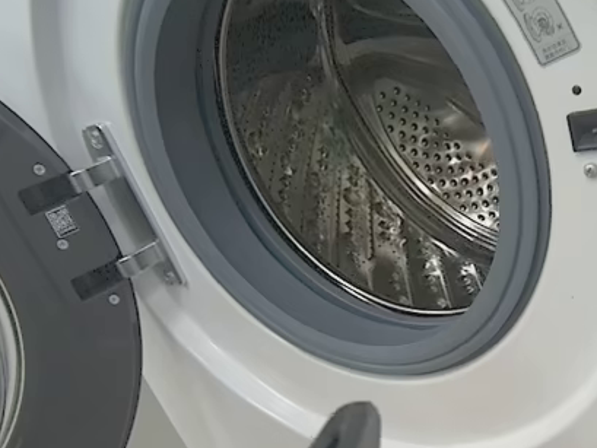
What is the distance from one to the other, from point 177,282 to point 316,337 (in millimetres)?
139

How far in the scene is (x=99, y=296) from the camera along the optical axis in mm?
611

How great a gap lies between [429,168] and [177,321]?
0.308m

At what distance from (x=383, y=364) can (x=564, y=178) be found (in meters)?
0.221

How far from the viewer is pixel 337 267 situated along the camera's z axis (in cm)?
65.4

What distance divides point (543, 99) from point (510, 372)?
0.193m

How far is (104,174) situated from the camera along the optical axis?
61.0cm

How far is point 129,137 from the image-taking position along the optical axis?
23.50 inches

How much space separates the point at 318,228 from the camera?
68.5 centimetres

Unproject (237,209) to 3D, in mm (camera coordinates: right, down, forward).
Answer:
(-47, -10, 620)

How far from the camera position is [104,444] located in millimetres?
618

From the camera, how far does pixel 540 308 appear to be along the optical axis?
0.430 metres

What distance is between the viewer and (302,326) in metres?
0.577

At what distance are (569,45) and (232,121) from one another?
34.1 centimetres

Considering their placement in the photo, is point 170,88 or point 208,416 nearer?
point 170,88

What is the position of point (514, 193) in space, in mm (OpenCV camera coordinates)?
(121, -19, 401)

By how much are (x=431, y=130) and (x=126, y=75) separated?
13.14 inches

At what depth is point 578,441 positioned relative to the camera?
0.431m

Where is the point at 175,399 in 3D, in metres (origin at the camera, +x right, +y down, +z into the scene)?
(-0.112, 0.165, 0.709)
